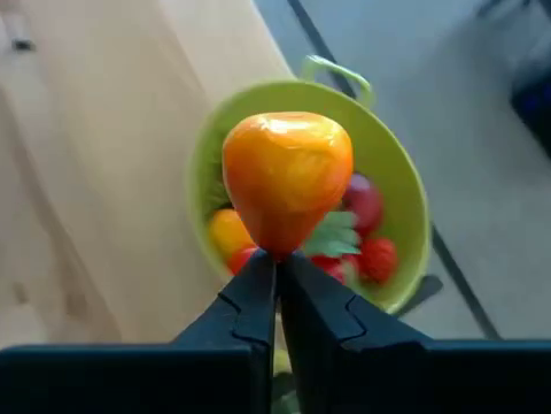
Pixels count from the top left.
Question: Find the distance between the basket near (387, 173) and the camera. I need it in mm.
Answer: 261 mm

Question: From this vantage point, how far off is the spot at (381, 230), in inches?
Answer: 10.2 in

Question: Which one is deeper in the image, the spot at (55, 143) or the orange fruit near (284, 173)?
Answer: the spot at (55, 143)

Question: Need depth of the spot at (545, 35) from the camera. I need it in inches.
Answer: 108.5 in

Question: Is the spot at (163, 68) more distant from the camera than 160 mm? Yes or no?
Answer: yes

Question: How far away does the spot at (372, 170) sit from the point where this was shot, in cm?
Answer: 26.6 cm

